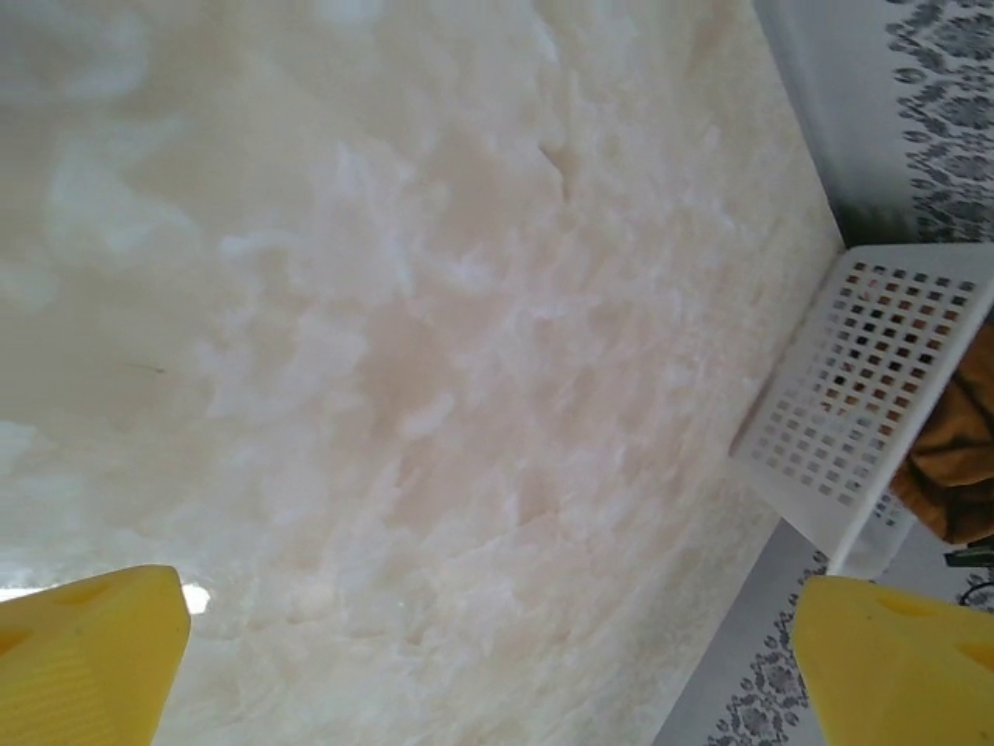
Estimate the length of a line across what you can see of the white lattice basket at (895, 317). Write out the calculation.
Actual size ≈ 21.3 cm
Edges: (805, 535), (909, 245)
Size in pixels = √((909 - 805)² + (535 - 245)²) = 308 px
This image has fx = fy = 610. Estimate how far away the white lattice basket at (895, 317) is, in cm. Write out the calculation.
Distance = focal length · actual size / size in pixels = 610 · 21.3 / 308 = 42.2 cm
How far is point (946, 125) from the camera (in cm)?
33.3
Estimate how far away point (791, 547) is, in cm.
72.8
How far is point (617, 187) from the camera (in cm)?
25.4
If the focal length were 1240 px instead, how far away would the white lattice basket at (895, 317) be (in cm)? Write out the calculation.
Distance = focal length · actual size / size in pixels = 1240 · 21.3 / 308 = 85.8 cm
